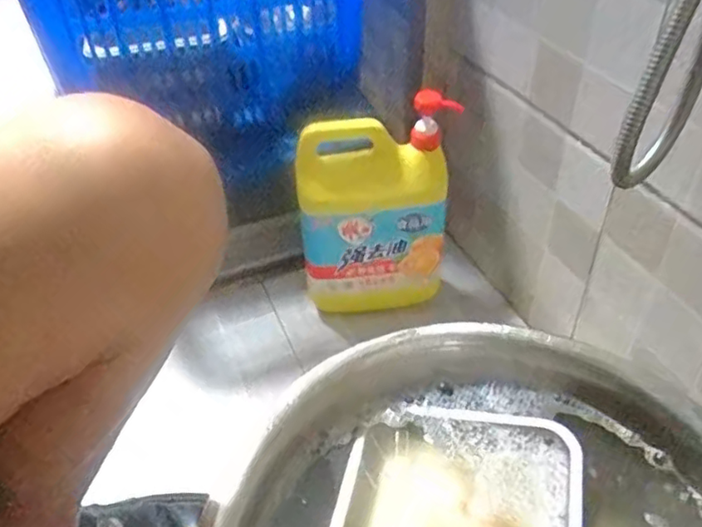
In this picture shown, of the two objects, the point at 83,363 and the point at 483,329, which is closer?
the point at 83,363

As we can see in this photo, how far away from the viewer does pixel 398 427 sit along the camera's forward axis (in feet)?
2.04

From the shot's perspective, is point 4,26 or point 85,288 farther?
point 4,26

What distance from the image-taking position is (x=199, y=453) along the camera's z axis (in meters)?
0.89

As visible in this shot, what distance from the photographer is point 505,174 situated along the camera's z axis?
793mm

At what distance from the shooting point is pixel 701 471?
1.812 ft

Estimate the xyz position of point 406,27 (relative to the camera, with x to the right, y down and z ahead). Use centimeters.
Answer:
(8.4, -35.5, 94.6)

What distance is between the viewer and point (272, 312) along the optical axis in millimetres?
871

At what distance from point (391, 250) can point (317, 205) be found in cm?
10.9

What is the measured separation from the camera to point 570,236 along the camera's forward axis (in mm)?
728

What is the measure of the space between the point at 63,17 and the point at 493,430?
0.64 m

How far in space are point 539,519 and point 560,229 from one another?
335mm

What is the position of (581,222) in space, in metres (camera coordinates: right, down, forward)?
(0.258, -0.046, 0.705)

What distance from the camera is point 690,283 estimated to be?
1.858 feet

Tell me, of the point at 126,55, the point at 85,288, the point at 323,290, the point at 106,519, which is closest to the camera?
the point at 85,288

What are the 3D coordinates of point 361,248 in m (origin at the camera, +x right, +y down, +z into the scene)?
(0.013, -0.018, 0.784)

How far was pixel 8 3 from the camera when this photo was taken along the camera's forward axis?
1.82 m

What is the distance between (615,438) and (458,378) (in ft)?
0.52

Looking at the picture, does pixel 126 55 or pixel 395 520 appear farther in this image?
pixel 126 55

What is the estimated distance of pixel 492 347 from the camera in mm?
631

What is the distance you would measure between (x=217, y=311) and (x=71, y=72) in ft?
1.15

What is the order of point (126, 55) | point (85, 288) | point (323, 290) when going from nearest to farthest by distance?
point (85, 288) < point (126, 55) < point (323, 290)

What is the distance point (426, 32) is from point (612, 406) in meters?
0.57
